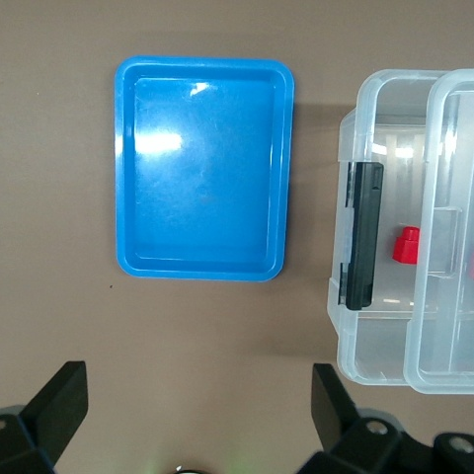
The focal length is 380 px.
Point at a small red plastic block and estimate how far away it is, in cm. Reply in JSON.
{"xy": [405, 249], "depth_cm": 59.5}
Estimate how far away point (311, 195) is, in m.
0.615
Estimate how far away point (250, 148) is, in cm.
60.0
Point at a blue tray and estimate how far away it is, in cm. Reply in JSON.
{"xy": [203, 123], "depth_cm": 59.4}
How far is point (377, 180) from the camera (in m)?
0.445
